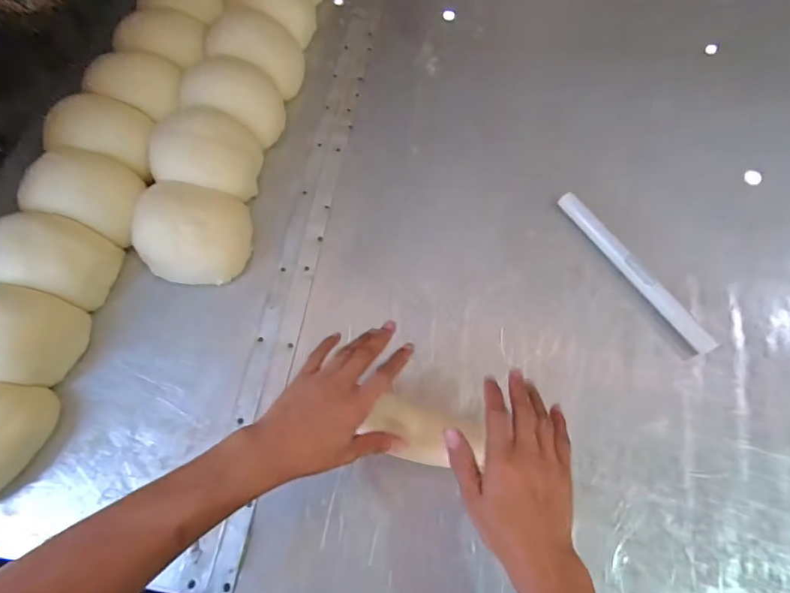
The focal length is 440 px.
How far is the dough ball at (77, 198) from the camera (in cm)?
52.9
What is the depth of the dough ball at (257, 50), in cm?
64.2
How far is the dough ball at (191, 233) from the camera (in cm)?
53.2
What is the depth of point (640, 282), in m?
0.526
